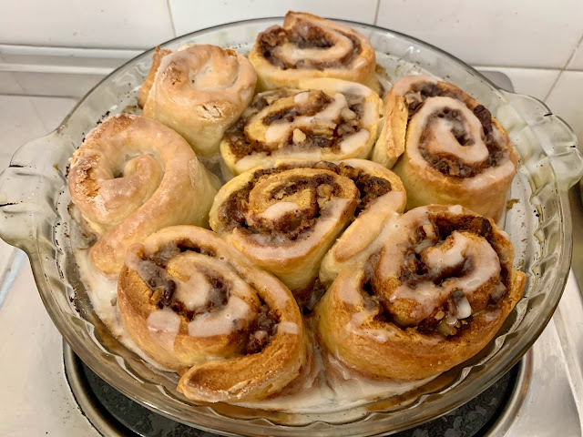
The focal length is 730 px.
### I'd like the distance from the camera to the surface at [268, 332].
Around 27.3 centimetres.

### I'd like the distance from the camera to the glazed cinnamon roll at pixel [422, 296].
Around 27.1 centimetres.

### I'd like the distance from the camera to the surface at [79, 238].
Around 32.6 centimetres.

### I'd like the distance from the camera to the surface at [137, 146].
Around 32.2 centimetres.

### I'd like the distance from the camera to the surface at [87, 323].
Around 29.7 centimetres.

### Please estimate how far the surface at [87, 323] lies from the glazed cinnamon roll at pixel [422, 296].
Around 13.5 centimetres, point to point.

